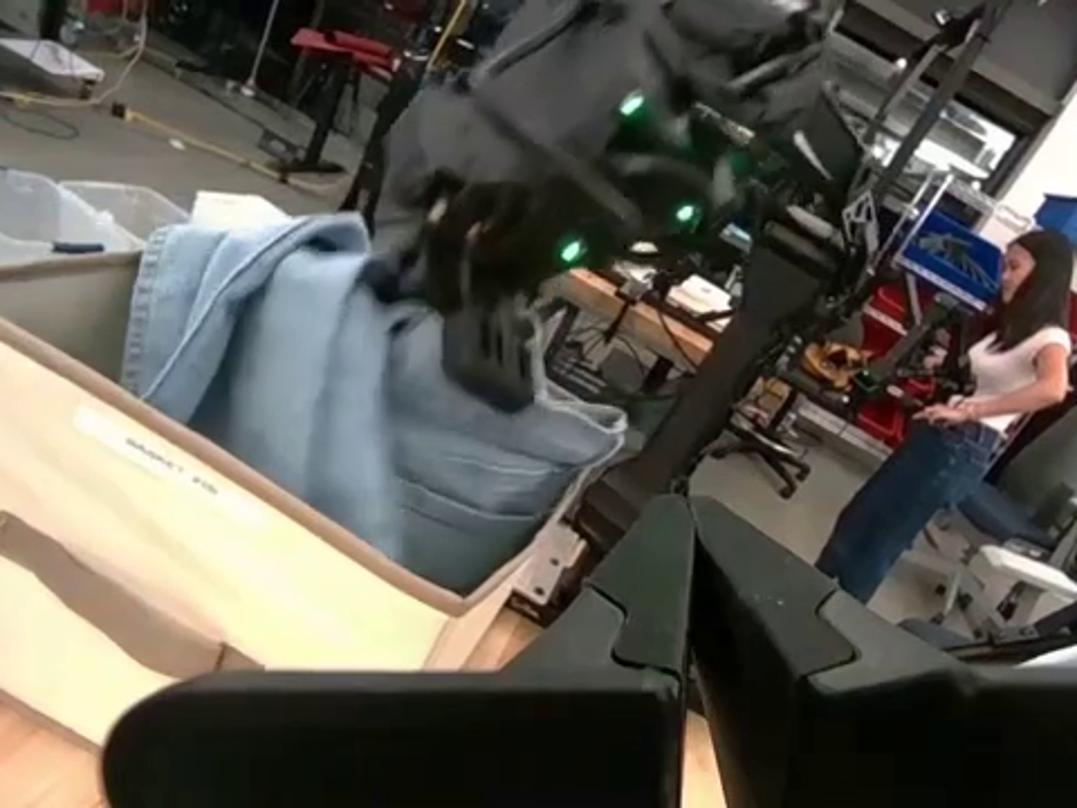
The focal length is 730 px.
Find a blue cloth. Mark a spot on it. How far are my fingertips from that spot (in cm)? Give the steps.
Where the fingertips would meet: pixel (680, 538), depth ≈ 11.0 cm
Blue cloth: pixel (274, 357), depth ≈ 37.1 cm
Ahead = object depth - fingertip depth = 37.1 - 11.0 = 26.1 cm
Right of the fingertips ≈ -18.3 cm
Down from the fingertips ≈ -4.6 cm
Total distance = √(ahead² + right² + down²) = √(26.1² + (-18.3)² + (-4.6)²) = 32.2 cm
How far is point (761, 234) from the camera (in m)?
0.553
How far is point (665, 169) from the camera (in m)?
0.300
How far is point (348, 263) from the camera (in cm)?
38.2
